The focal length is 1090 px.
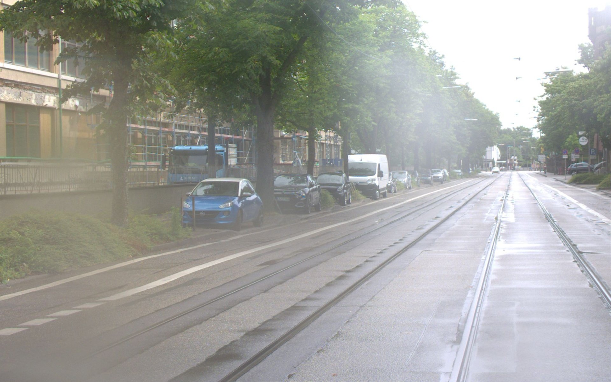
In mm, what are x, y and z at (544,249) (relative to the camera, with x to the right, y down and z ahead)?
(4457, 1134, 20116)

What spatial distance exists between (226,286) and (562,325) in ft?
18.3

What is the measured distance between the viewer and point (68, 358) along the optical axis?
905 centimetres

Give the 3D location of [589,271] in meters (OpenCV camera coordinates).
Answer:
(4.17, 1.21, 15.88)

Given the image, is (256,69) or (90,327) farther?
(256,69)

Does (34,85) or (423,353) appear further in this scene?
(34,85)

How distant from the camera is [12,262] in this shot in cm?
1723

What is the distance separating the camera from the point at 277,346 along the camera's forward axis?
31.0 ft

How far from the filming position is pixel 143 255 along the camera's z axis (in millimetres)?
21582

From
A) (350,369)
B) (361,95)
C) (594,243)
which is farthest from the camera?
(361,95)

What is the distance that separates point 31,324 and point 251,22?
2588cm

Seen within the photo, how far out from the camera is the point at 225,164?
49293 mm

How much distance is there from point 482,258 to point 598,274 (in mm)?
2890

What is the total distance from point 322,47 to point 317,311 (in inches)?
1000

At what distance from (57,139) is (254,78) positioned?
2189cm

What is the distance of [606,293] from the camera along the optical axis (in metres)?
12.9

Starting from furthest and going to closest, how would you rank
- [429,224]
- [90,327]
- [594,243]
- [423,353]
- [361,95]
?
[361,95], [429,224], [594,243], [90,327], [423,353]

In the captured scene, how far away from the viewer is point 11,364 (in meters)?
9.10

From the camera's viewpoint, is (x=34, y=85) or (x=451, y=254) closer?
(x=451, y=254)

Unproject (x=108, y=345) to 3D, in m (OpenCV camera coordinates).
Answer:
(-1.73, 1.39, 9.66)

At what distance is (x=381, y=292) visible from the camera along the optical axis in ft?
44.1

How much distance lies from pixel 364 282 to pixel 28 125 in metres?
41.0

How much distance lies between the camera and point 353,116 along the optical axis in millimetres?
54219
